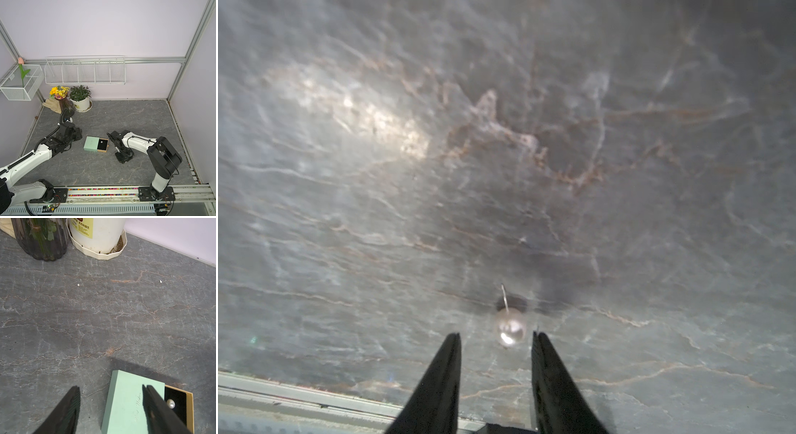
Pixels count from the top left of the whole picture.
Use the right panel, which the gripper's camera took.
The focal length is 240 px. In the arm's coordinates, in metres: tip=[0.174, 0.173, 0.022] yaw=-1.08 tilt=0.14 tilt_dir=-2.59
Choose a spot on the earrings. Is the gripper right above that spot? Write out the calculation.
Earrings: pixel (509, 326)
Going straight down, the gripper lands at: (495, 319)
Offset right in the picture ≈ 0.006 m
Offset up in the picture ≈ -0.001 m
Picture right, in the arm's axes = (cos(yaw), sin(yaw)) = (cos(-1.08), sin(-1.08)) = (0.471, -0.882)
Picture up, in the arm's axes = (-sin(yaw), cos(yaw)) = (0.882, 0.471)
Move = offset right × picture right + offset up × picture up = 0.006 × (0.471, -0.882) + (-0.001) × (0.882, 0.471) = (0.002, -0.006) m
Target = tip + move = (0.174, 0.173) + (0.002, -0.006) = (0.176, 0.167) m
Distance to move = √(0.002² + (-0.006)²) = 0.006 m
Lined up (within 0.02 m)? 0.006 < 0.02, so yes
